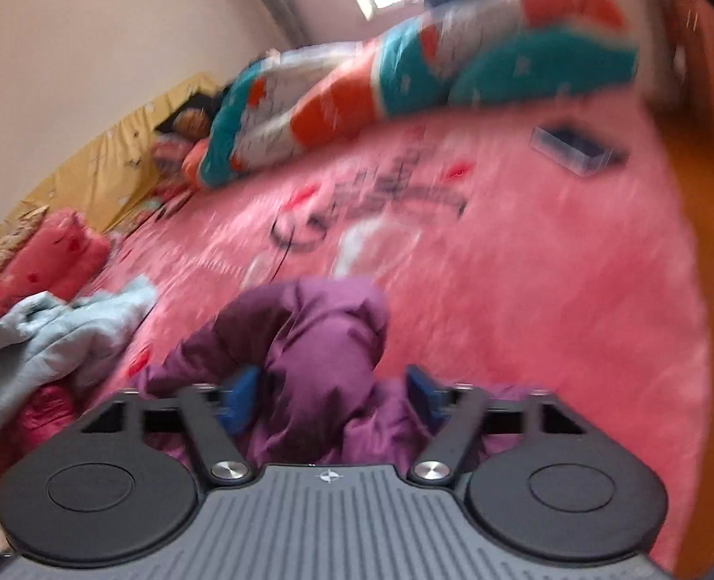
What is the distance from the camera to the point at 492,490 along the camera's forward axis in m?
0.051

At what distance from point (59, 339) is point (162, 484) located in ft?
1.412

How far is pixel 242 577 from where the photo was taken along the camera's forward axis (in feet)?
0.109

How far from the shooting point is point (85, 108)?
1170mm

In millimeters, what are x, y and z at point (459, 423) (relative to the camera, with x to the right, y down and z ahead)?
(25, 33, 78)

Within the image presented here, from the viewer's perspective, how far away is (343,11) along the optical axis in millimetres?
1689

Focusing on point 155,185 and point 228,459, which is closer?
point 228,459

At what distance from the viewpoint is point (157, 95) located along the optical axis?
146.7 cm

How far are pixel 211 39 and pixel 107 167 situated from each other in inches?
42.62

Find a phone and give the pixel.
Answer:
(575, 148)

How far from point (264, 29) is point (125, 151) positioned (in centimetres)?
135.4

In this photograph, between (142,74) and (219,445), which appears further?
(142,74)

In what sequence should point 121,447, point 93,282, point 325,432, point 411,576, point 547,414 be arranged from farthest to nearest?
point 93,282
point 325,432
point 547,414
point 121,447
point 411,576

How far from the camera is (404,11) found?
154.5 centimetres

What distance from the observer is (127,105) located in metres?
1.349

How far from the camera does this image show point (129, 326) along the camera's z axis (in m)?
0.382

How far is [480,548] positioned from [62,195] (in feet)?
6.026

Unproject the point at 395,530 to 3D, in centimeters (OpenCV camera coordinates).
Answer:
(0.6, 3.8, 4.5)
